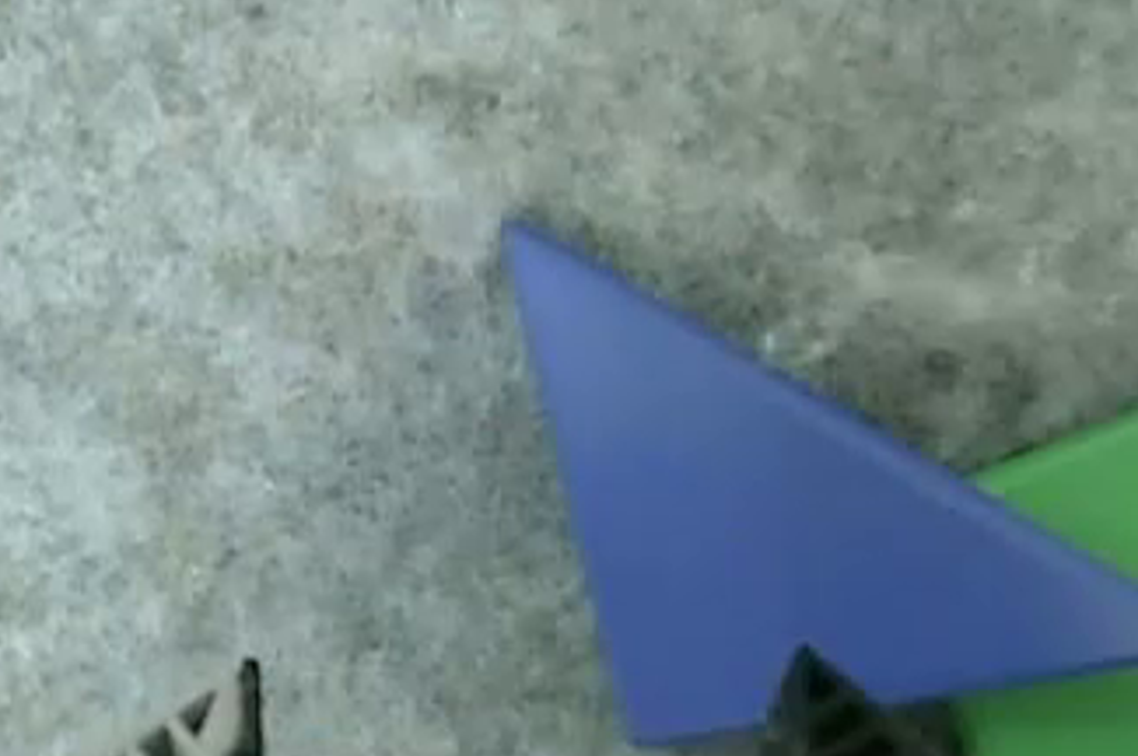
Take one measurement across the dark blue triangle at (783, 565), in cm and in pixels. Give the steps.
True size ≈ 3.1 cm
Edge pixels: (684, 738), (867, 423)
Size in the image = √((867 − 684)² + (738 − 423)²) = 364 px
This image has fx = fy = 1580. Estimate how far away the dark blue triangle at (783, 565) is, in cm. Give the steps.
Depth = focal length × true size / size in the image = 1580 × 3.1 / 364 = 13.5 cm
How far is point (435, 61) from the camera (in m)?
0.148
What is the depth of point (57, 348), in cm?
15.0
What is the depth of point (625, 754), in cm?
14.8
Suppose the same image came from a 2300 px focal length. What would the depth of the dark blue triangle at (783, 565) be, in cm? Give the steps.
Depth = focal length × true size / size in the image = 2300 × 3.1 / 364 = 19.6 cm
